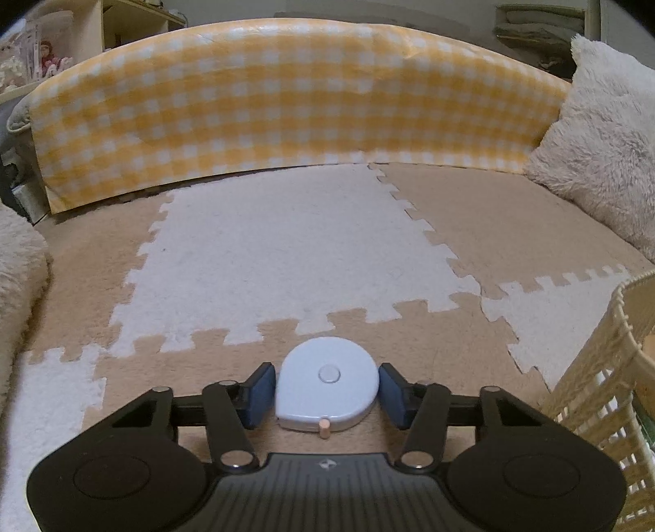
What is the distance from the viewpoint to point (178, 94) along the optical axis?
0.290 m

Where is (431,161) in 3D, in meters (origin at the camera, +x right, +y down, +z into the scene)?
(0.171, -0.223, 0.441)

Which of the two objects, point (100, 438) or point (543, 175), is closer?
point (100, 438)

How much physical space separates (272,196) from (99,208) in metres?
0.285

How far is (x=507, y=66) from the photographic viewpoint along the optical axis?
30.7cm

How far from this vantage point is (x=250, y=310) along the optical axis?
0.213m

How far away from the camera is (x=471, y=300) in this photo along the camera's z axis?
219mm

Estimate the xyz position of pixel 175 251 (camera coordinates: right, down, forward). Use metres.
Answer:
(-0.147, -0.045, 0.268)

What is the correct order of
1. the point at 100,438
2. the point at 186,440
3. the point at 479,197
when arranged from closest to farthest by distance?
1. the point at 100,438
2. the point at 186,440
3. the point at 479,197

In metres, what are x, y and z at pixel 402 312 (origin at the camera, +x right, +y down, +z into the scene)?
(0.054, 0.010, 0.212)

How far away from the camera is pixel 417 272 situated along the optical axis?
0.243 meters

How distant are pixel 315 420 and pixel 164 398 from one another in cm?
7.6

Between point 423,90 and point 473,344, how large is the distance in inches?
14.06

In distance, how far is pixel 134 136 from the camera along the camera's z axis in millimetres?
313

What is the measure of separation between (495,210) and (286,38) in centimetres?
34.0

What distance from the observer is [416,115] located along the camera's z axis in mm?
374

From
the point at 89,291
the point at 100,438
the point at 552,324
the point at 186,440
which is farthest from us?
the point at 89,291

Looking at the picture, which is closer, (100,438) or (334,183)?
(100,438)

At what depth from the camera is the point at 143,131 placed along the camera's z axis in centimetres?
31.3

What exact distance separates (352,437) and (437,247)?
19.3 cm

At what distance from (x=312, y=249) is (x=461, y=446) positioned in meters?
0.196

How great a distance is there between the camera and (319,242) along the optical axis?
274mm

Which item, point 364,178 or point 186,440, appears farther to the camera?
point 364,178
